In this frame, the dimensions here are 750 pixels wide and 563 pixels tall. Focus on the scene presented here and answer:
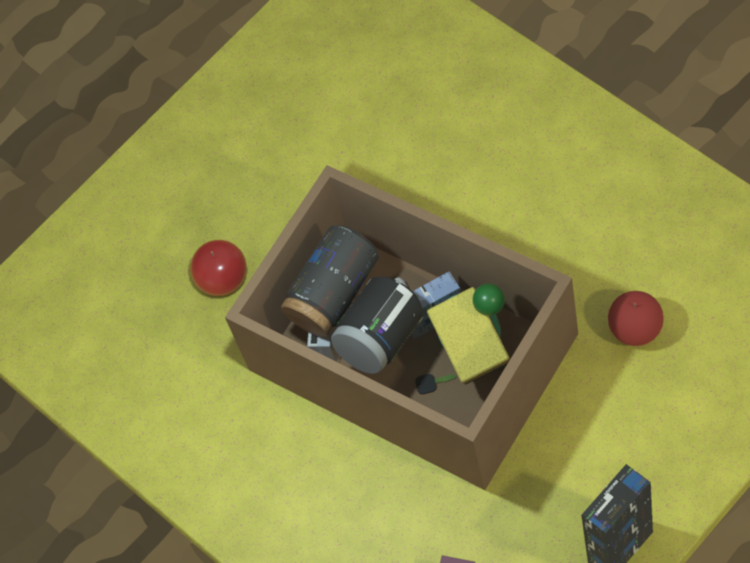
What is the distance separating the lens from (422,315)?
8.903ft

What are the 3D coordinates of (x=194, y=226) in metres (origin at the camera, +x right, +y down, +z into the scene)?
(-0.263, -0.079, 2.952)

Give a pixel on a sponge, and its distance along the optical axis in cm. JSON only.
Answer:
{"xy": [468, 337], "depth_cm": 269.7}

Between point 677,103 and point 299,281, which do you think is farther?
point 677,103

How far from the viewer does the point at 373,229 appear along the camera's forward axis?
9.311 ft

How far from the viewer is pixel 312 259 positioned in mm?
2722

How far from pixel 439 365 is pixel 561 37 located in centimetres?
129.2

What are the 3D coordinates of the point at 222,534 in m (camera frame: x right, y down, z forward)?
(-0.205, 0.339, 2.728)

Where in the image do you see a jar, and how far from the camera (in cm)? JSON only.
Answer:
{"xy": [377, 324], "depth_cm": 265.5}

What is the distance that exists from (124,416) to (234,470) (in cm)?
18.2

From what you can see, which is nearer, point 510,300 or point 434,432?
point 434,432

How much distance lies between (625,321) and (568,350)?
10.1 centimetres

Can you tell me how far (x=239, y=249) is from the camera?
2868 millimetres

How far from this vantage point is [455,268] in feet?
9.166

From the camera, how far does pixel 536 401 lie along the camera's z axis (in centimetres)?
274.4

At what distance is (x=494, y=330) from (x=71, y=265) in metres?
0.659

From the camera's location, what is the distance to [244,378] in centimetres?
282.9

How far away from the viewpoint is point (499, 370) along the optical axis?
277.7 cm
